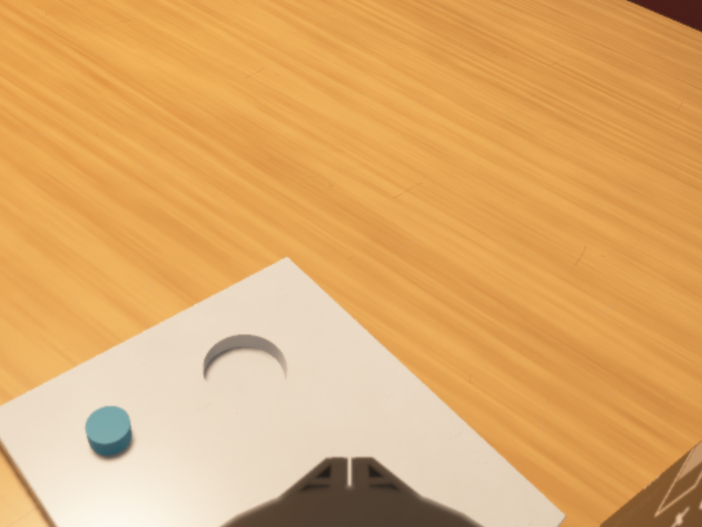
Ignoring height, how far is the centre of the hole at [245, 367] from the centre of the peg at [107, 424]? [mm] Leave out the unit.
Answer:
51
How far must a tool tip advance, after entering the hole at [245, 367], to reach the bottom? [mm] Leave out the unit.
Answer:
8
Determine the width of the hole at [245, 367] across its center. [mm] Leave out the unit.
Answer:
30
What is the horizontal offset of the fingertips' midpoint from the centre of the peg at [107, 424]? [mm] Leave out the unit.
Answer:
75
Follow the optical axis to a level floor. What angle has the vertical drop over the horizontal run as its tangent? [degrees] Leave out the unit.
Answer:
45
